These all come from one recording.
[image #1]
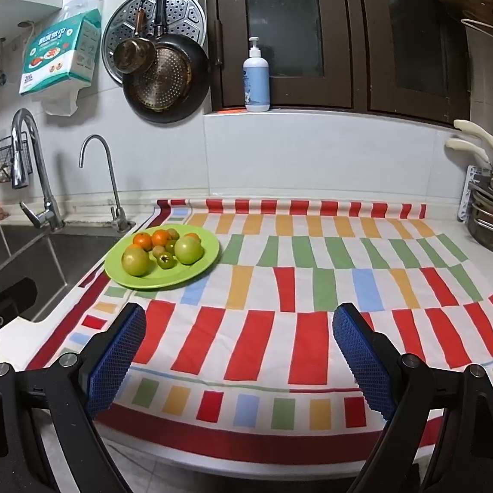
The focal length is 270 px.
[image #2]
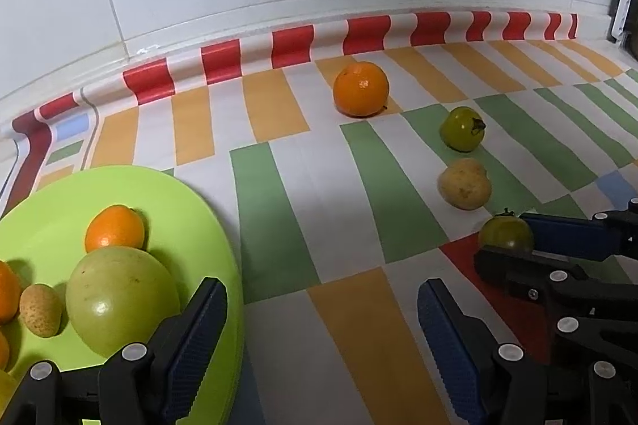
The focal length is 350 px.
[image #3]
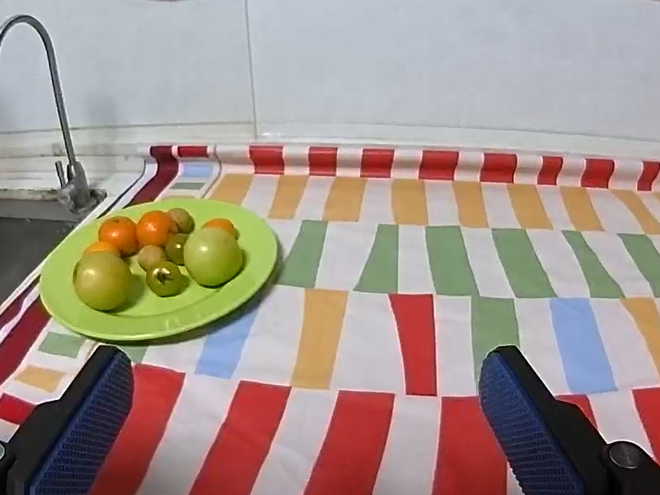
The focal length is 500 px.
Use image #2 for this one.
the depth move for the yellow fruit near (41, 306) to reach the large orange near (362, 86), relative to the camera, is farther
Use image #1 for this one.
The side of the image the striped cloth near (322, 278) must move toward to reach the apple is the left.
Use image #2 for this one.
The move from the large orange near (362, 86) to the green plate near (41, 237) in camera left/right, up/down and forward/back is 213 millimetres to the left, 101 millimetres down and 52 millimetres back.
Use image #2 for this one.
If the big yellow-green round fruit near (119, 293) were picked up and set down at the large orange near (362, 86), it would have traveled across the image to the right.
